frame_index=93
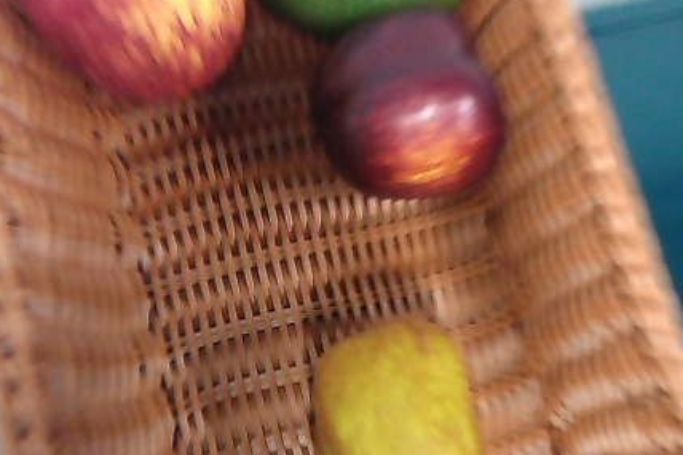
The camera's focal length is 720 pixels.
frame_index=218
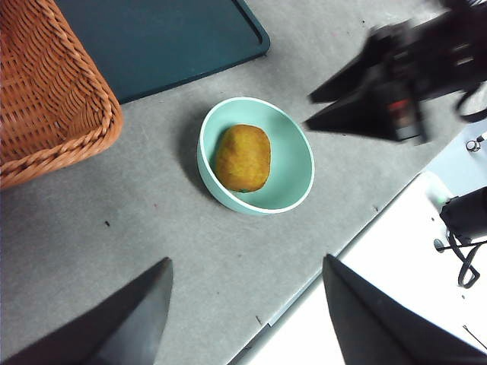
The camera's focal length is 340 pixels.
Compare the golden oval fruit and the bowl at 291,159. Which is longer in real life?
The bowl
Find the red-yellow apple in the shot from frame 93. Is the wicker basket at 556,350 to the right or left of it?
Right
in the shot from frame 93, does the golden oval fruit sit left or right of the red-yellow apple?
Right
